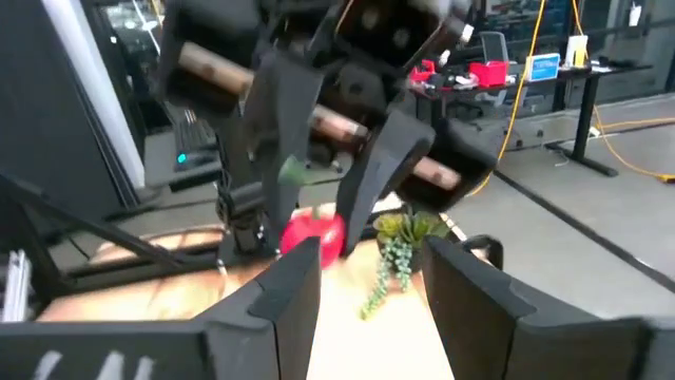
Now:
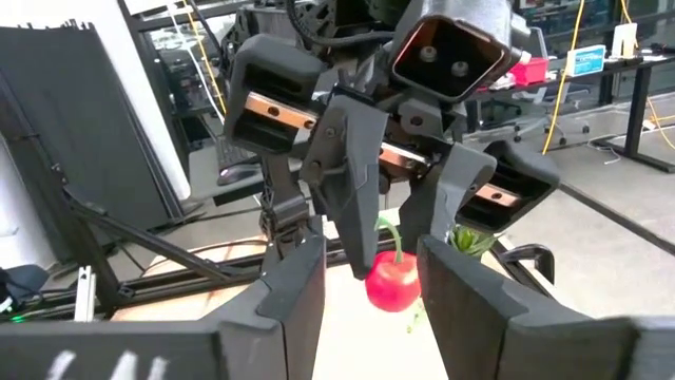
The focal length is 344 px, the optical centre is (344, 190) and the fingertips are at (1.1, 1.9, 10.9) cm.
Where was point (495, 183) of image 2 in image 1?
[434, 161]
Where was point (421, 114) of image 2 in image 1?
[360, 81]
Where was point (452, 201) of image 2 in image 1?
[385, 169]
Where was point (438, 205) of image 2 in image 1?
[368, 172]
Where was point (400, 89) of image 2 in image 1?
[341, 54]
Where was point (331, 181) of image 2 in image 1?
[267, 147]
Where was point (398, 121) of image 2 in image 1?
[338, 90]
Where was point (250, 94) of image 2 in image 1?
[184, 50]
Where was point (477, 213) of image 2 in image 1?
[420, 193]
